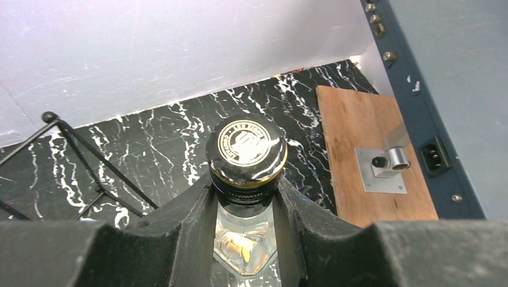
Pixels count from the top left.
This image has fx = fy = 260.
For the black cap, the width is 0.03 m.
The longest side of the black cap is approximately 0.05 m.
The distance from the camera to the wooden board is 0.61 m.
The camera's distance to the black cap comes out to 0.10 m.
As the crow flies, the wooden board near <360, 115> to the black cap near <245, 144> is 0.58 m.
